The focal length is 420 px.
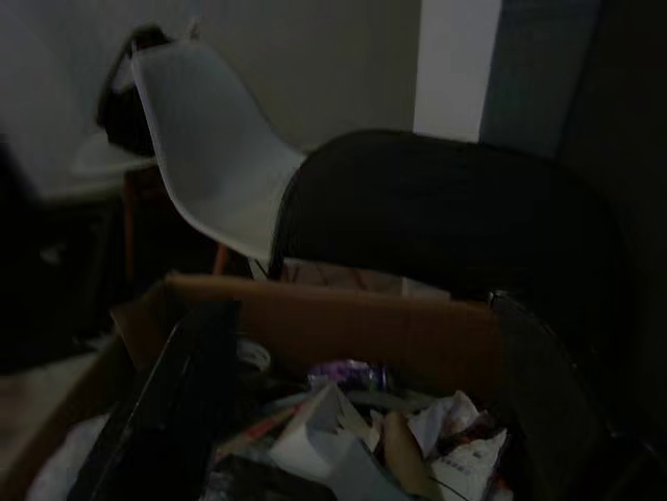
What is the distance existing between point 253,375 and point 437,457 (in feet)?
0.729

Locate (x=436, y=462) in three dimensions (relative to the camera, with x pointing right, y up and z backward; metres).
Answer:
(0.090, -0.189, -0.369)

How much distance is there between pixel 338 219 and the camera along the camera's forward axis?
0.540m

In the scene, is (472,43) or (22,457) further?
(472,43)

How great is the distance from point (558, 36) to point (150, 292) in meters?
0.534

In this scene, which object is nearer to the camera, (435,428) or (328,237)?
(435,428)

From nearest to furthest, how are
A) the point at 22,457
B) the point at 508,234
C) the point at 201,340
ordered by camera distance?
the point at 201,340
the point at 22,457
the point at 508,234

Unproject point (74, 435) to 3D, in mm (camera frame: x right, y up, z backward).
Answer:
(-212, -155, -345)

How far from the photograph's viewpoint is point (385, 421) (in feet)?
1.330

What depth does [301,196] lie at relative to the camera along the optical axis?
21.61 inches

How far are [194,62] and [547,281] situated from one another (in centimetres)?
88.5

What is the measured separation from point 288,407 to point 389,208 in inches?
10.03

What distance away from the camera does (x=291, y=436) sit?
0.364 metres

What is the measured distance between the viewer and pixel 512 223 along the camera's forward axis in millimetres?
465

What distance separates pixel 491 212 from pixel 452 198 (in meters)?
0.045

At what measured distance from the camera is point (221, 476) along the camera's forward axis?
13.79 inches

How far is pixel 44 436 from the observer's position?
14.18 inches

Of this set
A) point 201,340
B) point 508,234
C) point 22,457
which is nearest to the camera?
point 201,340

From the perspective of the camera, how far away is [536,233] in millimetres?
456

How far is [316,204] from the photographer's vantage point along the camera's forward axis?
0.544 m

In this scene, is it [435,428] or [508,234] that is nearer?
[435,428]

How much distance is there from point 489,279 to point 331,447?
253 millimetres

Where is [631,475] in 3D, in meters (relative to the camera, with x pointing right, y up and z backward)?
(0.046, -0.036, -0.066)
